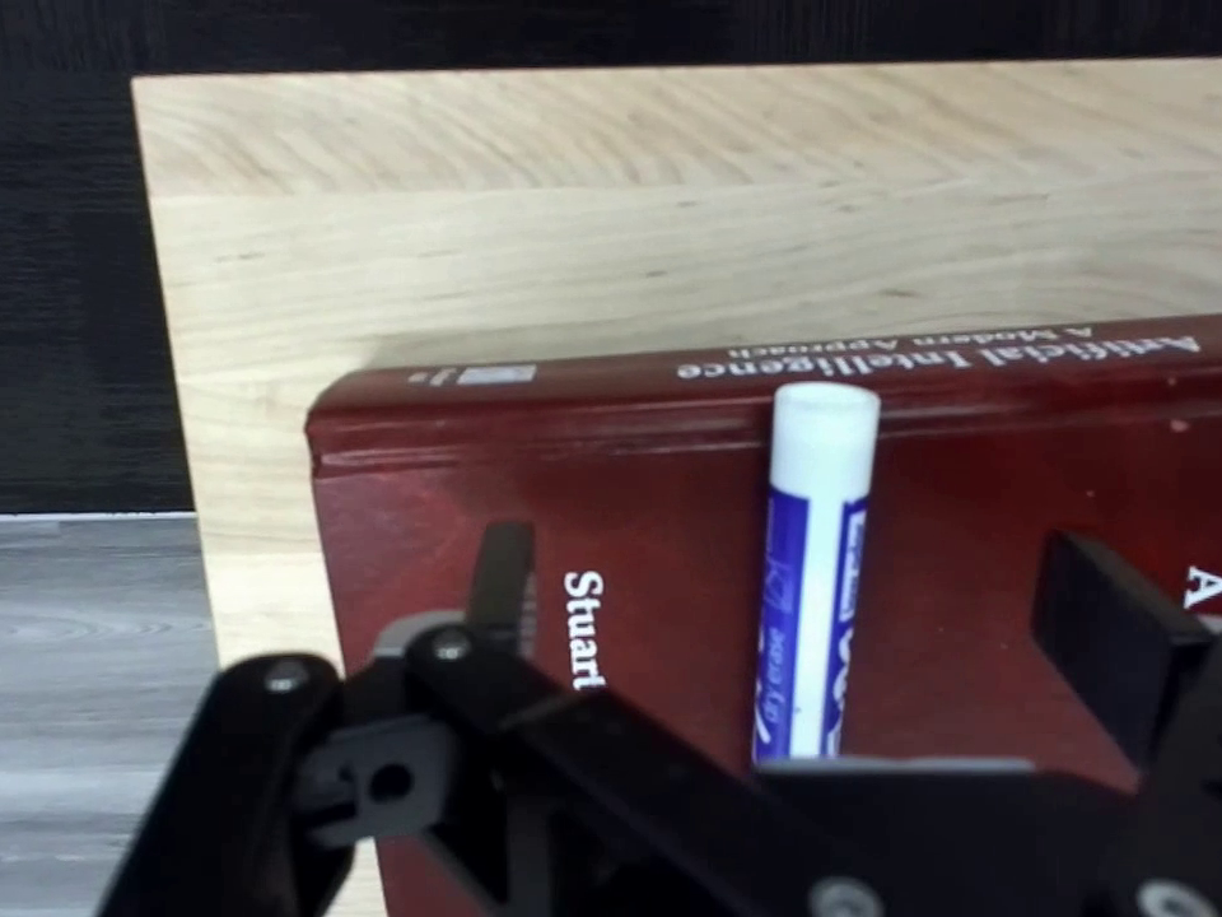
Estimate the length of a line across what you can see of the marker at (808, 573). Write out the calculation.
Actual span: about 1.7 cm
Endpoints: (764, 571), (857, 577)
Span in the image = sqrt((857 - 764)^2 + (577 - 571)^2) = 93 px
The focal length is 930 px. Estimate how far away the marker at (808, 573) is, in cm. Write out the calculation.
Distance from the camera = focal length * actual span / span in the image = 930 * 1.7 / 93 = 17.0 cm
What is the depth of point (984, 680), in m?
0.198
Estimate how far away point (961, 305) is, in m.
0.215
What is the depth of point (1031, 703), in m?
0.200
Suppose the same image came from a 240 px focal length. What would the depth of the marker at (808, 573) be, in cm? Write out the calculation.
Distance from the camera = focal length * actual span / span in the image = 240 * 1.7 / 93 = 4.4 cm
